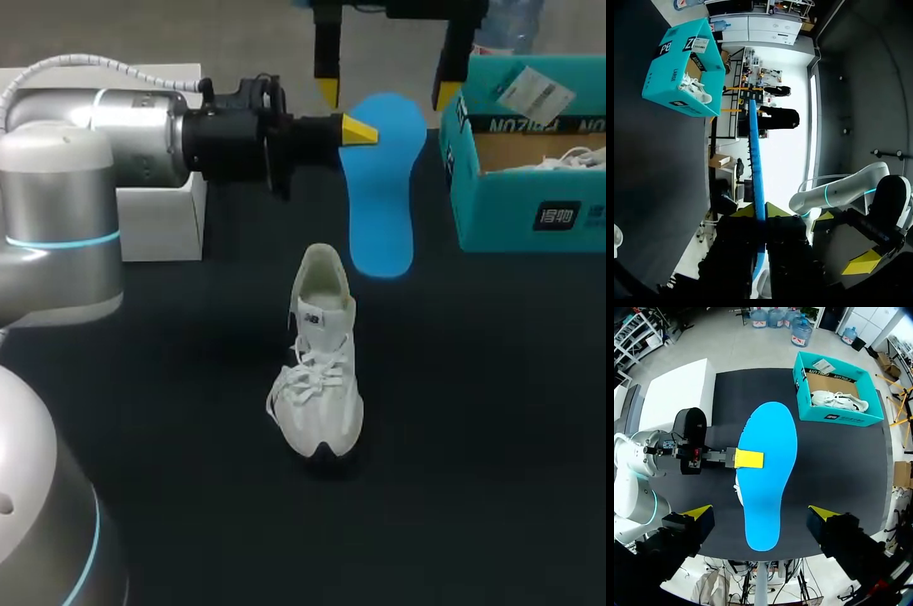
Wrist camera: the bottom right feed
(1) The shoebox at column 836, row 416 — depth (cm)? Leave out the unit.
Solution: 46.0
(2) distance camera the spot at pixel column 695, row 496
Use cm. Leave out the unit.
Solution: 53.0
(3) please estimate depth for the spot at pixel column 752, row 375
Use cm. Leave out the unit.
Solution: 56.4
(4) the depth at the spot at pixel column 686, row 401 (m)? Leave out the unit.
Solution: 0.412
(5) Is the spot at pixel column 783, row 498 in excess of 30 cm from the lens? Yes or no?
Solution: yes
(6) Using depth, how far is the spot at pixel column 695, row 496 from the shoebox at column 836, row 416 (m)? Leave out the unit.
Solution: 0.713
